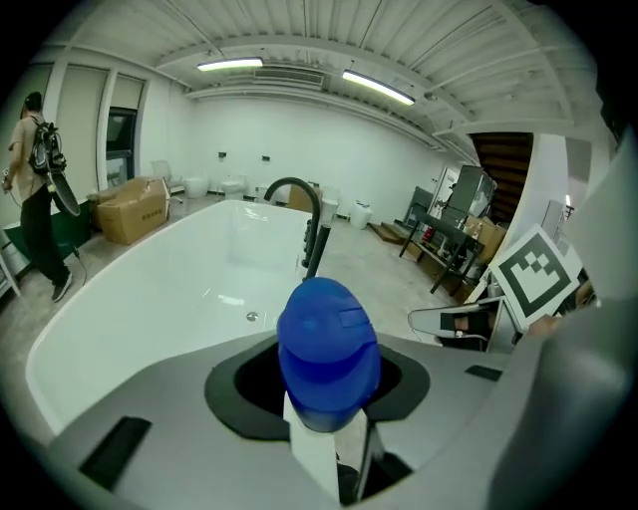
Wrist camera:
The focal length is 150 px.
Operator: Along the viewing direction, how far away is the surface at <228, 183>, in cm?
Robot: 260
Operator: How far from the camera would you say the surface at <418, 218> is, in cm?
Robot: 205
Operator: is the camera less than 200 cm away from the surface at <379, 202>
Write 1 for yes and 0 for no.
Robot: 0
